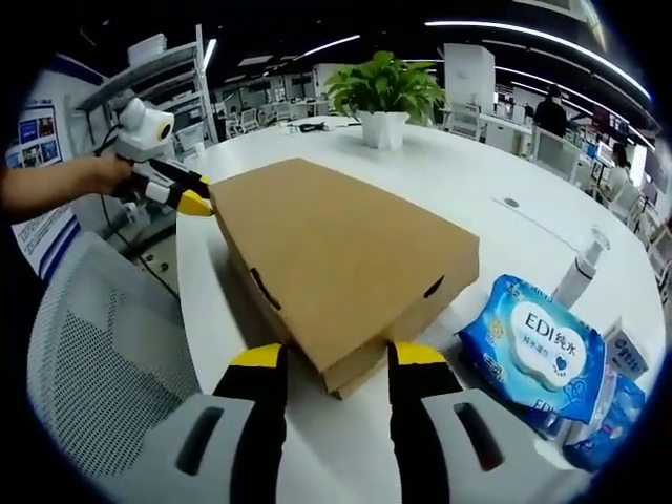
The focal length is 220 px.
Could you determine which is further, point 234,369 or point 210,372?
point 210,372

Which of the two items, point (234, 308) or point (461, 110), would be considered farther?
point (461, 110)

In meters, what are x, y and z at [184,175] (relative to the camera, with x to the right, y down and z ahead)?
(-0.226, -0.109, 0.257)

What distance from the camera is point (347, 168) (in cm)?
54.9

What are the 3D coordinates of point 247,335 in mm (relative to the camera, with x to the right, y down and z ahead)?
(-94, 90, 206)

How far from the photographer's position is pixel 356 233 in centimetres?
15.4

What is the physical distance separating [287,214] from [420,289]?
12.0 centimetres

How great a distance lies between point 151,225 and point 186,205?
234.3 centimetres

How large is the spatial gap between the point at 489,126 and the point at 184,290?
3342mm

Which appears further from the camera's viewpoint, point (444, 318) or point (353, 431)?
point (444, 318)

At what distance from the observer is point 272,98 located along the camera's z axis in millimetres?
5158

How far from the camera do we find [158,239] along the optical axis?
1.802 meters

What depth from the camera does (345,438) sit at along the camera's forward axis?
0.125m

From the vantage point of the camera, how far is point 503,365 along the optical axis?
12.1 cm

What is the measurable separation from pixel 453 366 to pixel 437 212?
0.873ft

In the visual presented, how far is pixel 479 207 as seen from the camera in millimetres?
360

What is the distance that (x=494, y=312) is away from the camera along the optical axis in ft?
0.518

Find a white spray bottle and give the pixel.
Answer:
(582, 270)
